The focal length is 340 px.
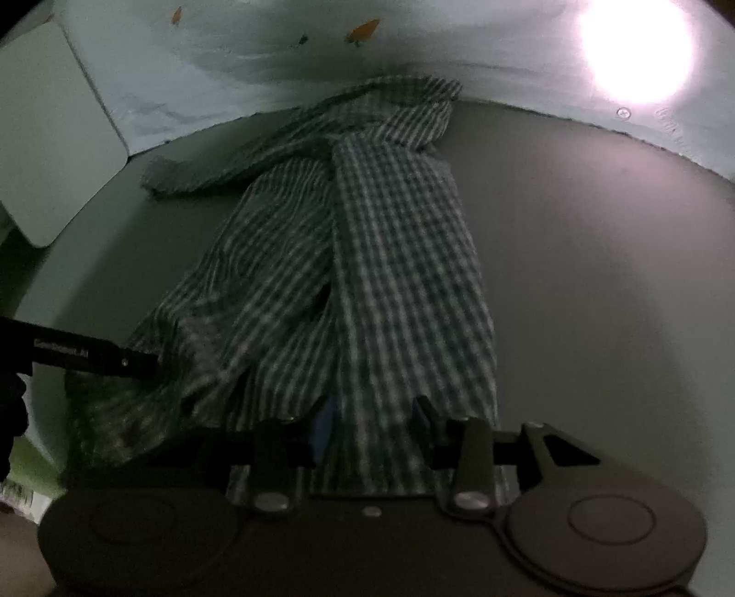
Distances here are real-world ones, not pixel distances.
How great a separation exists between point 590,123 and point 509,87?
147mm

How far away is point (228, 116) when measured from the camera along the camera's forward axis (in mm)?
604

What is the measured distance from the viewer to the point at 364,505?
0.185ft

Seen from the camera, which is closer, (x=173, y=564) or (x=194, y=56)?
(x=173, y=564)

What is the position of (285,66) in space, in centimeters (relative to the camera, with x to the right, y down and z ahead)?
(-16.9, -47.9, 49.8)

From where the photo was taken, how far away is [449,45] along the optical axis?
15.82 inches

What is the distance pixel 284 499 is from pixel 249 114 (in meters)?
0.761

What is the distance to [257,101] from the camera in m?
0.570

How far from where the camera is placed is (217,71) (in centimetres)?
51.1

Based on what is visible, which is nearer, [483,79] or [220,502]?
[220,502]

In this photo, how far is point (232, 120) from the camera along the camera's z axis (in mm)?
612

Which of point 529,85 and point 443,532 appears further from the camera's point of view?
point 529,85

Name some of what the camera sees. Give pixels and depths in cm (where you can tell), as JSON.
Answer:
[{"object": "checked shirt", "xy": [349, 257]}, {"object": "pale wall", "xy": [275, 69], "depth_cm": 50.3}, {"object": "grey table", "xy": [597, 275]}]

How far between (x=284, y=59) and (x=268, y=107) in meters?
0.120

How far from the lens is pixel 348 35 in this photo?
429 mm

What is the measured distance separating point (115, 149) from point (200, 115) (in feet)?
0.950

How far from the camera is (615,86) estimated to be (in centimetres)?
33.0

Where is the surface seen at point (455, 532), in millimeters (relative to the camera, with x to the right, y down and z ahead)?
(13, 36, 48)
